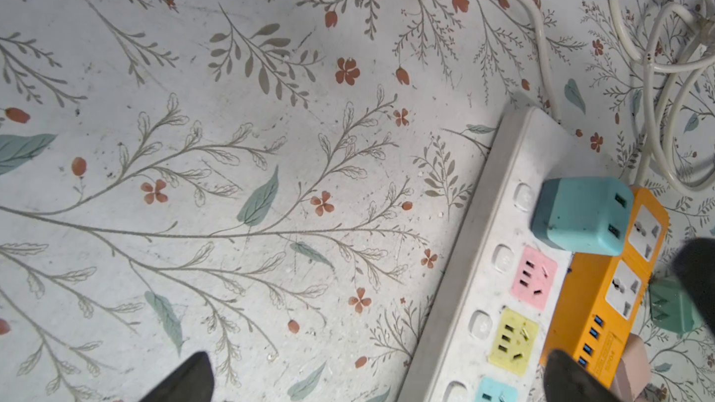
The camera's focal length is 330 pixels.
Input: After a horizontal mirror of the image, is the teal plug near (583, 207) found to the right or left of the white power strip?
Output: left
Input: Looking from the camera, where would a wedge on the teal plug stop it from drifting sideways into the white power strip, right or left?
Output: left
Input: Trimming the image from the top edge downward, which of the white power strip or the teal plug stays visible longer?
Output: the white power strip
